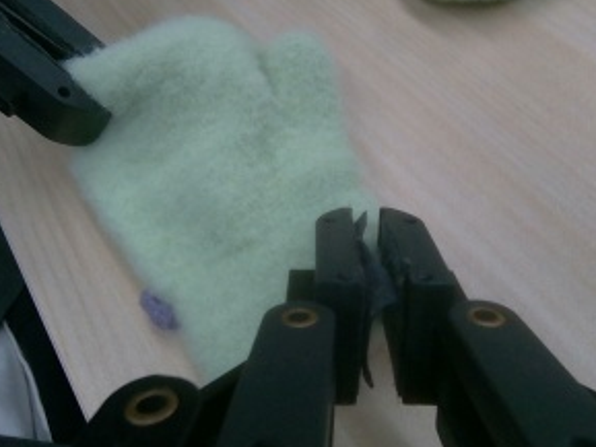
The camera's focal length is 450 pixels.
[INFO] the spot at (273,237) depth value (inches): 4.3
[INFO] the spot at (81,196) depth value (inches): 5.9
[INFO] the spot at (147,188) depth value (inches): 4.8
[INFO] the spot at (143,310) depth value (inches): 4.9
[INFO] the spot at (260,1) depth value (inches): 7.1
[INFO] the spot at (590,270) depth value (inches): 4.6
